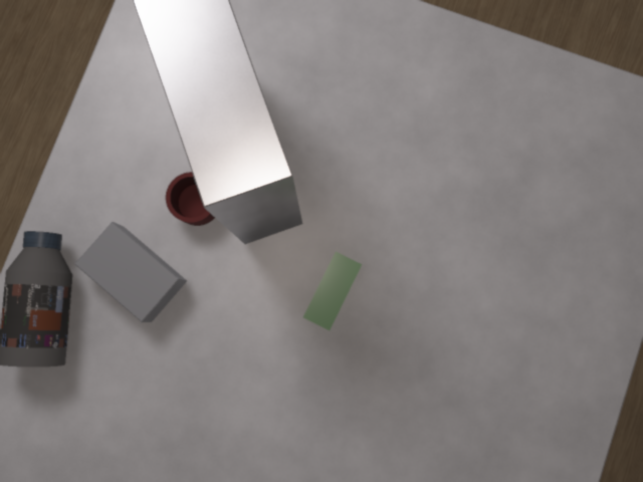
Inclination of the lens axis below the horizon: 84 degrees
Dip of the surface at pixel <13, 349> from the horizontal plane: 11 degrees
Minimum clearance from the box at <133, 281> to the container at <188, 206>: 3.6 centimeters
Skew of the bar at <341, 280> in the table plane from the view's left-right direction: 64 degrees
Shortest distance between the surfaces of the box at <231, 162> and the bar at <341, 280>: 3.8 centimeters
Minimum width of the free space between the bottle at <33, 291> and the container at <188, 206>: 9.2 centimeters
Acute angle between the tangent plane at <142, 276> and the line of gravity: 90 degrees
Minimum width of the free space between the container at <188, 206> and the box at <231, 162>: 0.6 centimeters
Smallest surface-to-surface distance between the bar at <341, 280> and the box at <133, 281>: 10.6 centimeters
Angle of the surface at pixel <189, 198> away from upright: 90 degrees
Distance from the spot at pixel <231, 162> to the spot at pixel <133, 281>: 20.6 centimeters
